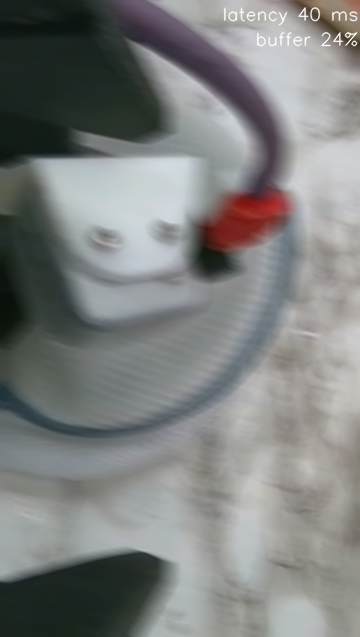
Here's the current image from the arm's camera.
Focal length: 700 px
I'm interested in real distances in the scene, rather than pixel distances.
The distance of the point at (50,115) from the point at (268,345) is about 285 mm.
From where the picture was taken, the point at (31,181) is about 183 mm away.
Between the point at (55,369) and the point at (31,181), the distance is 151 mm.
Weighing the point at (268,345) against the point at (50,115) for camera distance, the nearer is the point at (50,115).
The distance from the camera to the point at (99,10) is 105 mm.
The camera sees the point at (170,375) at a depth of 316 mm.
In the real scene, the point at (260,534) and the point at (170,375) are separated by 107 mm, point to point.
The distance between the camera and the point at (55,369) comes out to 321 mm.
